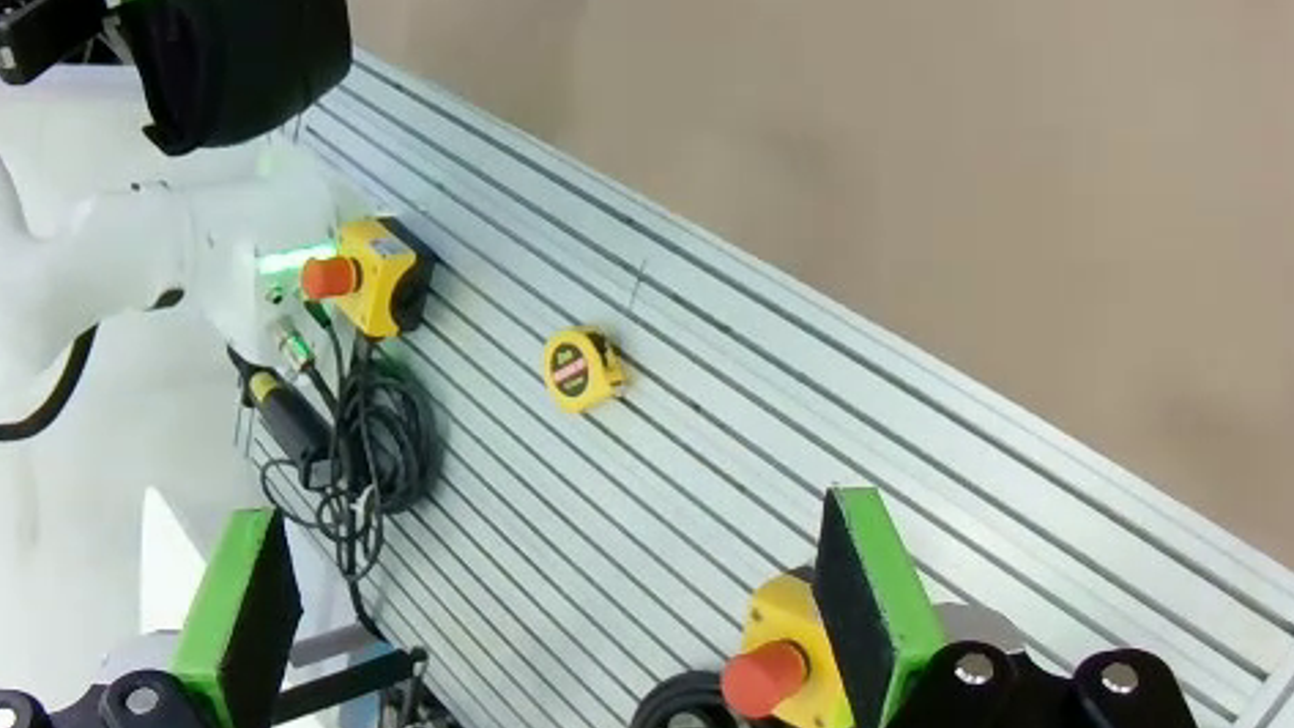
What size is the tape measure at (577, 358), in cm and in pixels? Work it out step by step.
Actual size ≈ 6.1 cm
Endpoints: (563, 329), (601, 405)
Size in the image = √((601 - 563)² + (405 - 329)²) = 85 px
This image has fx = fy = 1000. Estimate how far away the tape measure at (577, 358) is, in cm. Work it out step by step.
Depth = focal length · actual size / size in the image = 1000 · 6.1 / 85 = 71.8 cm
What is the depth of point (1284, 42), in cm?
26.8
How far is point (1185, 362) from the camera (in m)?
0.304
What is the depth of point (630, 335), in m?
0.691
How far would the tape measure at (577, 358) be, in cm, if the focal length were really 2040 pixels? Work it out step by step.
Depth = focal length · actual size / size in the image = 2040 · 6.1 / 85 = 146.4 cm
